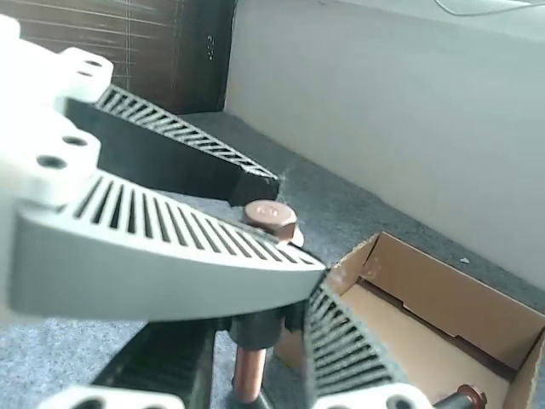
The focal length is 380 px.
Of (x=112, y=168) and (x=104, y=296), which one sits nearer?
(x=104, y=296)

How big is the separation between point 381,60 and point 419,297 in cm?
32.9

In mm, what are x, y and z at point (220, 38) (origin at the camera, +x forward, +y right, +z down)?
(745, -120, -322)

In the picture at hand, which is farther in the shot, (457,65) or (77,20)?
(77,20)

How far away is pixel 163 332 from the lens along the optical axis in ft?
0.30

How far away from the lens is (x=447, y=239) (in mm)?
498

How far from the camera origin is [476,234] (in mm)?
480

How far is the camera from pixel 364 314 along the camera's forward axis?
0.34 metres

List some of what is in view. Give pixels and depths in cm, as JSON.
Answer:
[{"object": "dark sleeve", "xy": [256, 327], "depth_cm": 11.4}]

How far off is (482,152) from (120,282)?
47.3cm

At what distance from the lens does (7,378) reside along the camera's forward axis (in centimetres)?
24.0

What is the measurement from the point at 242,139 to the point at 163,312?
0.64 metres

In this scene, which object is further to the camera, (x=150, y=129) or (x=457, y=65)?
(x=457, y=65)

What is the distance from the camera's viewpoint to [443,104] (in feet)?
1.56

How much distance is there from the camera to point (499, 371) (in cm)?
31.4

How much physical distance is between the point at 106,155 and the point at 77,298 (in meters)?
0.06

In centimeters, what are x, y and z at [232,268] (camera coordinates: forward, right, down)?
(8.4, -1.1, 1.4)

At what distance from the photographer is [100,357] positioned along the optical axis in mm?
265
